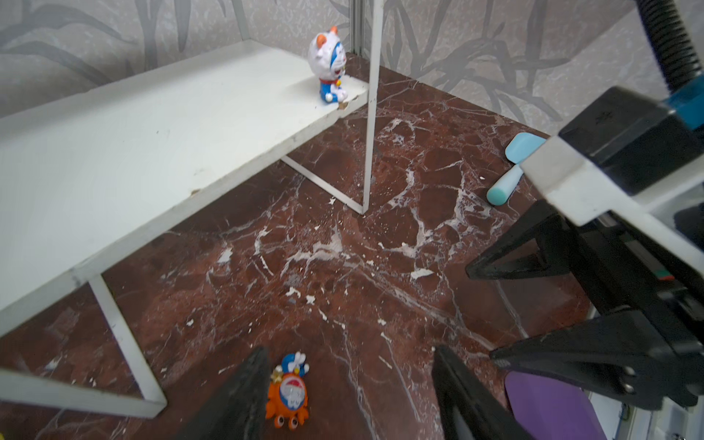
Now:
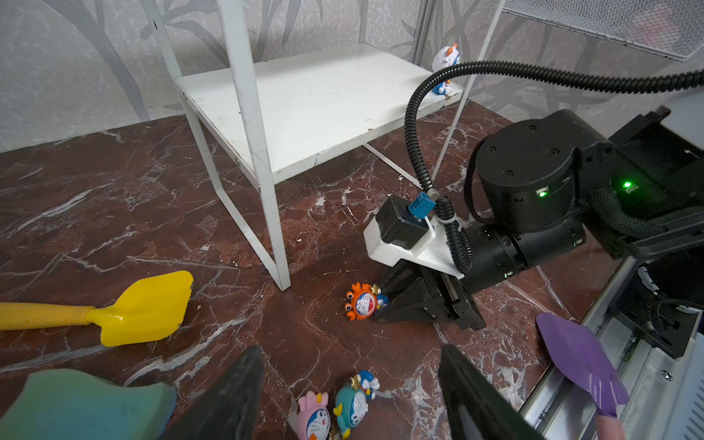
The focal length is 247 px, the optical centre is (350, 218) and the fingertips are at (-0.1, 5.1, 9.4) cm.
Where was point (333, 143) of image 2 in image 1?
[112, 239]
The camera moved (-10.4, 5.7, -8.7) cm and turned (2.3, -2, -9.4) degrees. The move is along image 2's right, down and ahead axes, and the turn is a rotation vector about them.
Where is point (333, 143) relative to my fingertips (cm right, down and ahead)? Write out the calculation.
Same point in image 1: (112, 239)
Lens distortion: small
With the camera's turn undone = (112, 239) rotated by (-2.3, 2, 9.4) degrees = (127, 211)
Parallax in x = 127 - 333 = -206 px
Pixels from centre = 127 - 350 = -223 px
Depth = (focal length * move right - pixels from centre * move ahead) / parallax = (247 * (-10.4) - (-223) * (-8.7)) / (-206) = (-2568.8 - 1940.1) / (-206) = -4508.9 / (-206) = 21.9 cm
Right of the camera: about -1.5 cm
Down from the camera: about -6.2 cm
Offset = (right, down, depth) - fingertips = (-1.5, -6.2, 21.9) - (-0.1, 5.1, 9.4) = (-1.4, -11.3, 12.5) cm
Between the fingers? no
